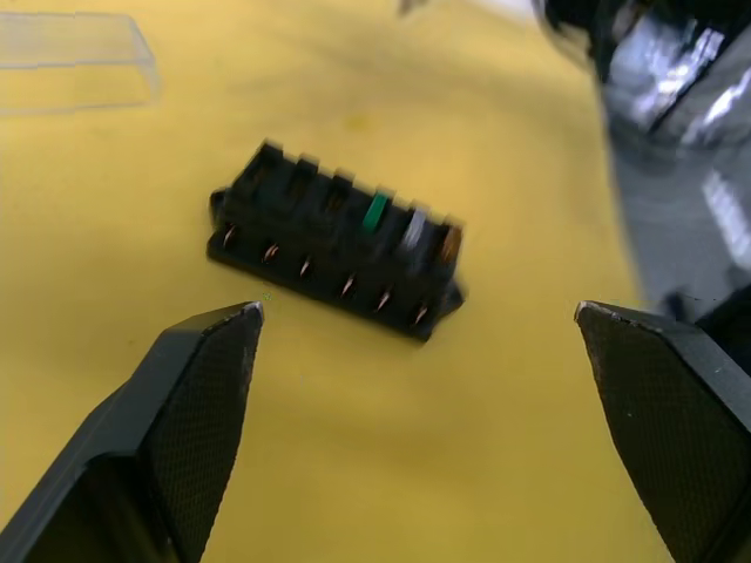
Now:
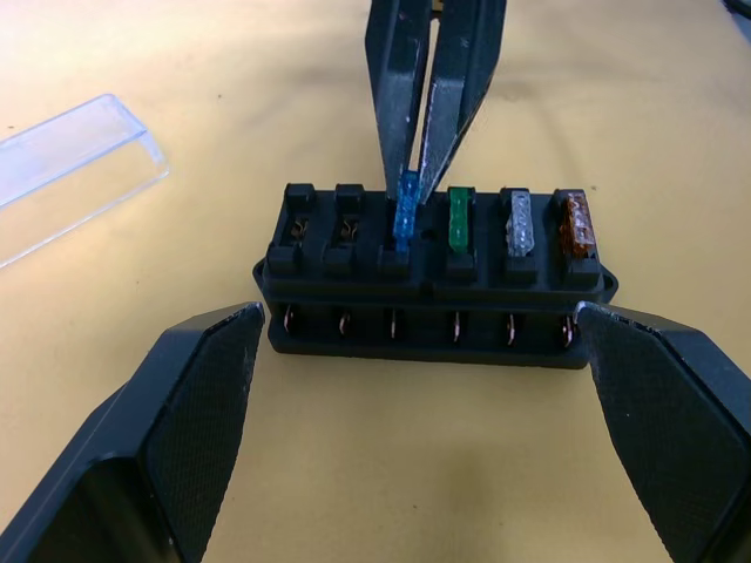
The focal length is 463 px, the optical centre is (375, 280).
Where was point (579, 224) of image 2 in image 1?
[447, 245]
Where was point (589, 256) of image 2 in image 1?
[449, 267]
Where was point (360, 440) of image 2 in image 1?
hidden
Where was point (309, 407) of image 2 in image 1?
hidden
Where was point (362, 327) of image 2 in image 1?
[279, 266]
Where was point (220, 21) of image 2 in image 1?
out of view
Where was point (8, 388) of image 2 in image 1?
out of view
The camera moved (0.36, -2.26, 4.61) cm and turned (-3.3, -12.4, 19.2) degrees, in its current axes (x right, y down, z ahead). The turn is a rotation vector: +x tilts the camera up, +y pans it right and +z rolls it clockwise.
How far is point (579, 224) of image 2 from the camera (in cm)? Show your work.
Match in image 1: (447, 245)
Lens distortion: small
With the camera's turn undone = (447, 245) rotated by (3.3, 12.4, -19.2) degrees = (532, 175)
Disparity in y = 175 - 224 = -49 px
Pixels from centre = 175 - 280 = -105 px
Depth = (focal length · move down - pixels from centre · move ahead) / disparity = (463 · (-2.26) - (-105) · 4.61) / (-49) = (-1046.38 - (-484.05)) / (-49) = -562.33 / (-49) = 11.5 cm
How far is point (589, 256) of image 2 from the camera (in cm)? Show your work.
Match in image 1: (449, 267)
Lens distortion: small
With the camera's turn undone = (449, 267) rotated by (3.3, 12.4, -19.2) degrees = (542, 196)
Disparity in y = 196 - 256 = -60 px
Pixels from centre = 196 - 280 = -84 px
Depth = (focal length · move down - pixels from centre · move ahead) / disparity = (463 · (-2.26) - (-84) · 4.61) / (-60) = (-1046.38 - (-387.24)) / (-60) = -659.14 / (-60) = 11.0 cm
